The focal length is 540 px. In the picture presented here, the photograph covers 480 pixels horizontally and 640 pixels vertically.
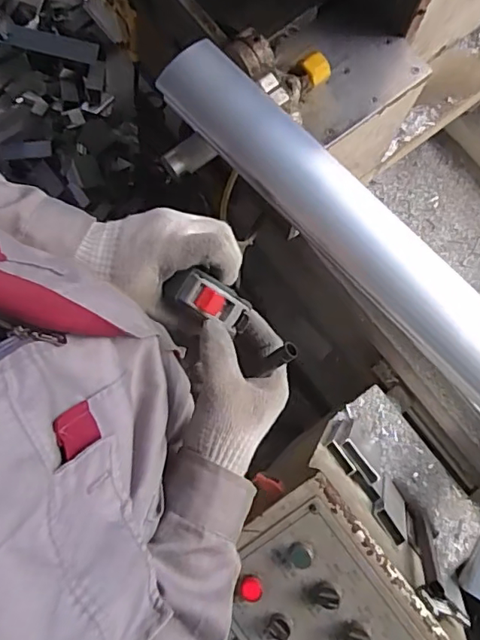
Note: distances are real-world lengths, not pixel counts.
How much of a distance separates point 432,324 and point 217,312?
0.794 ft

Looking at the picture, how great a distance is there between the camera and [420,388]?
1008 mm

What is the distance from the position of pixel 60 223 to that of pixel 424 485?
0.834 metres

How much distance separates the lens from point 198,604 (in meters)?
0.408

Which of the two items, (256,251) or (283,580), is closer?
(283,580)

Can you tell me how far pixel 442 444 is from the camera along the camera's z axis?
1.049m

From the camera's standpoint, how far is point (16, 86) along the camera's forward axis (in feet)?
4.478

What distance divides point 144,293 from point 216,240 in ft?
0.255

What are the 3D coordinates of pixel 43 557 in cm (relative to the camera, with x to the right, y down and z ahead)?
(-9.3, 11.2, 25.7)

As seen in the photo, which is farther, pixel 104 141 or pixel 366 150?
pixel 104 141

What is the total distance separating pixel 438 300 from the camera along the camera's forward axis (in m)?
0.565

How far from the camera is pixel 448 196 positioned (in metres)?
1.139

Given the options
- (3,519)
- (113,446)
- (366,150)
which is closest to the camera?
(3,519)

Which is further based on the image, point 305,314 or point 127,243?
point 305,314

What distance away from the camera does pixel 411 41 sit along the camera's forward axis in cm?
70.9

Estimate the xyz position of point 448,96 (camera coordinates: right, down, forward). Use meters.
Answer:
(0.366, -0.393, 0.943)

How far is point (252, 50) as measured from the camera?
66.8 centimetres

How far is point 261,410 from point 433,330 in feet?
0.733

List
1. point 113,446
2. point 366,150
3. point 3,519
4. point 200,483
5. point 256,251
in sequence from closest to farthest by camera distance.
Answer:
point 3,519 → point 113,446 → point 200,483 → point 366,150 → point 256,251

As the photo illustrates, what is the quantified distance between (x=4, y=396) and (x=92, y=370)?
0.100 metres

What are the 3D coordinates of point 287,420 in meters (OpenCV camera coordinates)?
(0.127, 0.267, 1.446)

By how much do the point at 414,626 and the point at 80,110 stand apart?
1223 mm

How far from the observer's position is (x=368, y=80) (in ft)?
2.259
